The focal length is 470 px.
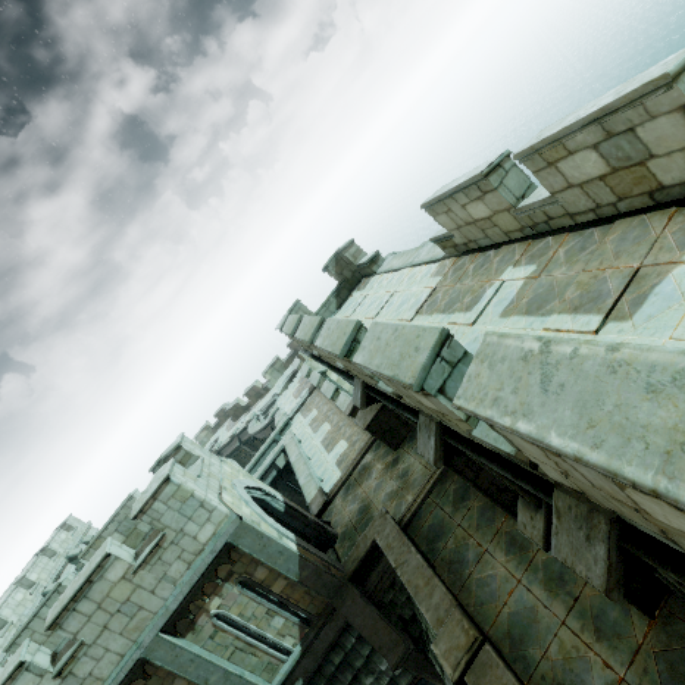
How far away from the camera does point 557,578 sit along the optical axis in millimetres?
8628

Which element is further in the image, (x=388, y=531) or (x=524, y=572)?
(x=388, y=531)

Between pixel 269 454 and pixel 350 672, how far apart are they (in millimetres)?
19247

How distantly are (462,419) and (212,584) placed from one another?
1067 cm

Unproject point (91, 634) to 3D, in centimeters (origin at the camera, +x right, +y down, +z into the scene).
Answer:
(-571, 672, 1179)

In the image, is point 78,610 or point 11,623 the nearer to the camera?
point 78,610

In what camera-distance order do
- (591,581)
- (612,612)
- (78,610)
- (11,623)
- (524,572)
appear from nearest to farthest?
1. (591,581)
2. (612,612)
3. (524,572)
4. (78,610)
5. (11,623)

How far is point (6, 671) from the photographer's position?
11637 millimetres

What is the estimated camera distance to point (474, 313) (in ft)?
24.0

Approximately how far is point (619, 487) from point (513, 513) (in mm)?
8836

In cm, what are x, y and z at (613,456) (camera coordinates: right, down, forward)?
(121, 50, 199)

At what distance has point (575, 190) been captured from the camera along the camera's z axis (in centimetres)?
576

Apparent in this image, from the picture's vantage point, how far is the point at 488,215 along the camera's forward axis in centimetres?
773

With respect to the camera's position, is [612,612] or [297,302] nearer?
[612,612]

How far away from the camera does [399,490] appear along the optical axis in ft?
49.5

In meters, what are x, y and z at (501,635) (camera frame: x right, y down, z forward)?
(3.07, 5.56, 8.91)

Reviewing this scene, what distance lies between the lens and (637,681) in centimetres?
660

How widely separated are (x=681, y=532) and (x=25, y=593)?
31.1m

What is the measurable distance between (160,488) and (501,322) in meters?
9.32

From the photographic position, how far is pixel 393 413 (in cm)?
1674

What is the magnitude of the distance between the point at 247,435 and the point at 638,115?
41615 mm

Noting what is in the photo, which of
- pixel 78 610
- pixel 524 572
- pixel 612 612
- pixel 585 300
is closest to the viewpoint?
pixel 585 300

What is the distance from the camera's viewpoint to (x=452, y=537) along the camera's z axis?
11772mm
